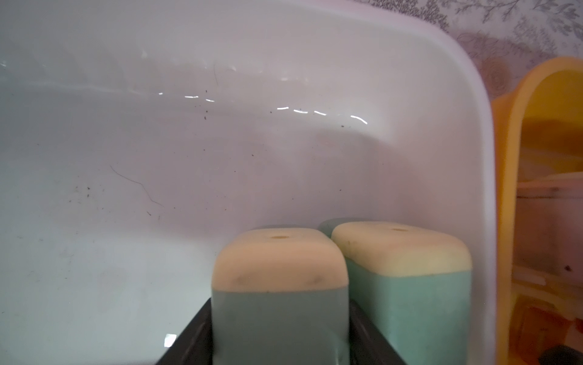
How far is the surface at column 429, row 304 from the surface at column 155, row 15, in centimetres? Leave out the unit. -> 18.4
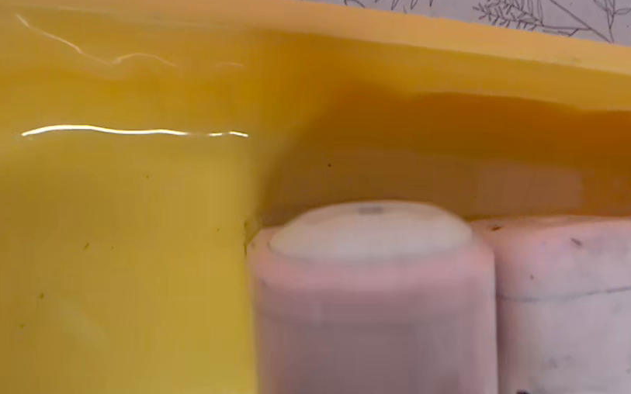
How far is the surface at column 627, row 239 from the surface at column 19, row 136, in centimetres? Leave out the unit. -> 17.9
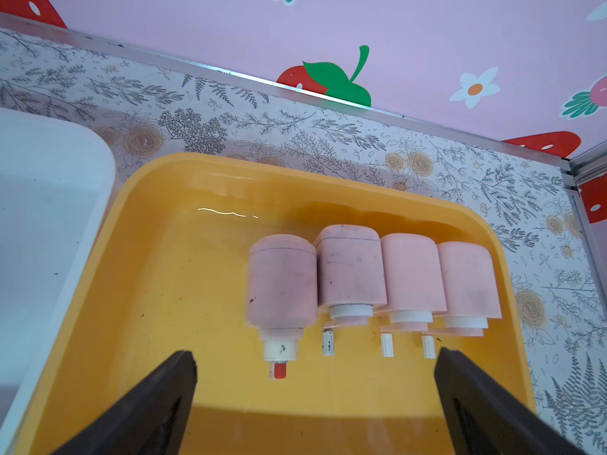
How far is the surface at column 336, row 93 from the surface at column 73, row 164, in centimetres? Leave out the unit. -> 33.3
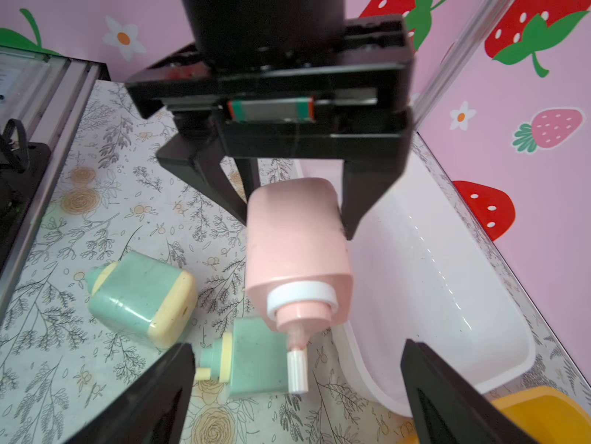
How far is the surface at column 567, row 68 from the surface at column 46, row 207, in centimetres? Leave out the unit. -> 79.8
